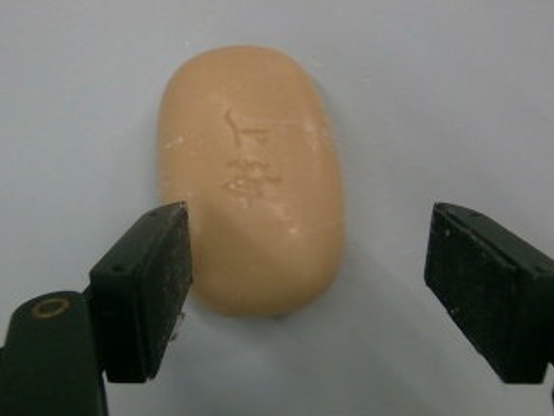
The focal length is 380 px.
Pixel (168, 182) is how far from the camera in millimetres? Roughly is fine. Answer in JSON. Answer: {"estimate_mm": 99}
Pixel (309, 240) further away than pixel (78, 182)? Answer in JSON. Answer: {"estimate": false}
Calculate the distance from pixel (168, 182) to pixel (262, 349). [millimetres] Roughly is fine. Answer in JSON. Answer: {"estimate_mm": 61}
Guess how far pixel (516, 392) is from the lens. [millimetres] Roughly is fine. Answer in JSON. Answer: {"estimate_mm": 116}
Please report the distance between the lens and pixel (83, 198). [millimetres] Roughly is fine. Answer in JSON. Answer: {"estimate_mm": 131}
